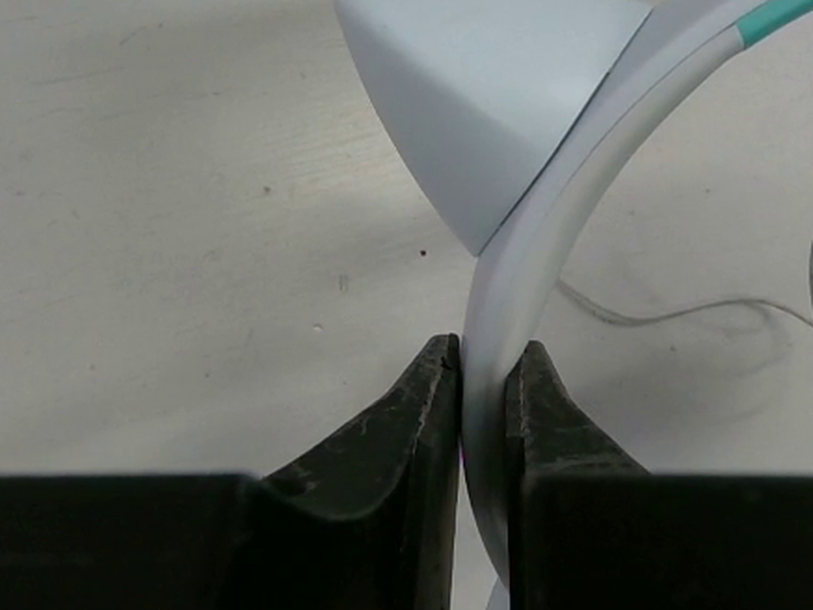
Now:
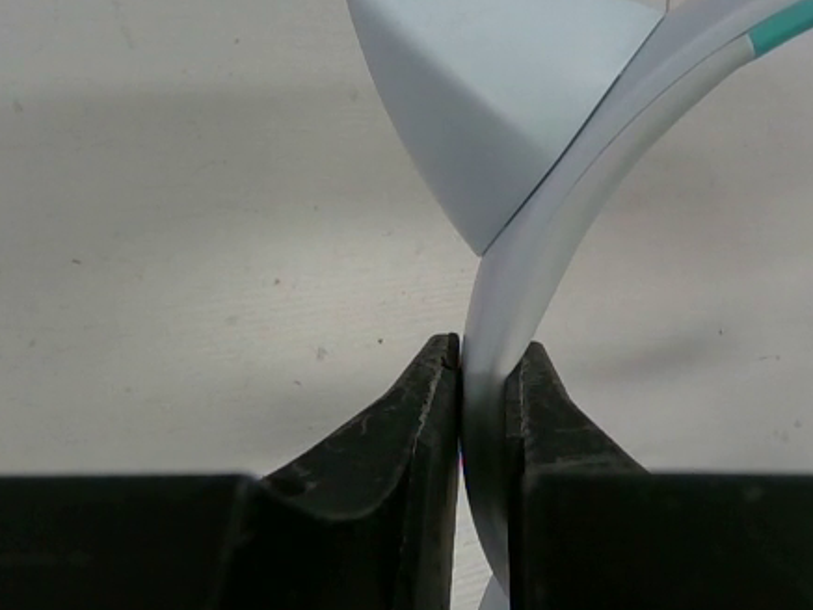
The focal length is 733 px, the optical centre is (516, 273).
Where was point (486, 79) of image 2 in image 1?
moved
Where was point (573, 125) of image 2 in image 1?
moved
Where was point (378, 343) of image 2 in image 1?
[420, 257]
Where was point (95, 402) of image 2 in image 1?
[54, 389]
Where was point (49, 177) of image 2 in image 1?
out of view
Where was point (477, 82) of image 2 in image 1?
moved
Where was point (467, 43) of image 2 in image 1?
moved
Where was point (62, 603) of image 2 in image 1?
on the gripper
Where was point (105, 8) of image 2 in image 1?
out of view
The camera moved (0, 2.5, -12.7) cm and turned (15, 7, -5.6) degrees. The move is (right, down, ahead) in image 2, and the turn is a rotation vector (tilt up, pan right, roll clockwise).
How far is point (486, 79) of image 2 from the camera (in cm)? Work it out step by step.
Same point in image 1: it moved, so can't triangulate
Depth ≈ 11.0 cm
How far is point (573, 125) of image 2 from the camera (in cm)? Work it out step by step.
Same point in image 1: it moved, so can't triangulate
Depth ≈ 10.8 cm
